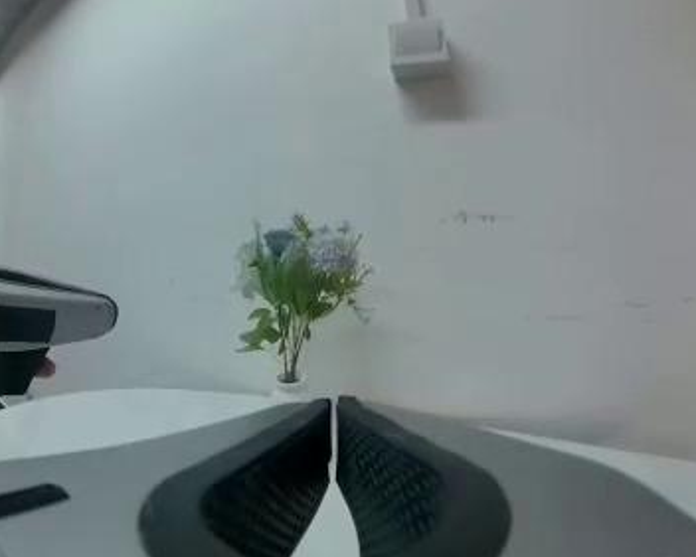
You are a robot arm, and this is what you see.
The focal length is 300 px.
Prompt: how far point (416, 224) from point (396, 330)
In inches, please.
Response: 6.5

Prompt: Could you work out the distance between point (131, 72) and point (84, 188), in inches?
Response: 13.5

Prompt: Determine whether point (84, 188) or point (329, 214) is closer to the camera.
Response: point (329, 214)

Prompt: How far away from the viewer does point (455, 376) sit, in inches?
Response: 17.2

Prompt: Find the real distance, not the image one, between point (252, 8) and point (455, 376). In inches, please.
Response: 30.4

Prompt: What's the depth of point (131, 72) in this frame, in inches?
Response: 21.5

Prompt: depth from camera for point (396, 330)
In inches, please.
Response: 17.9

Prompt: Say the depth of point (252, 8). In inches, please.
Response: 17.4

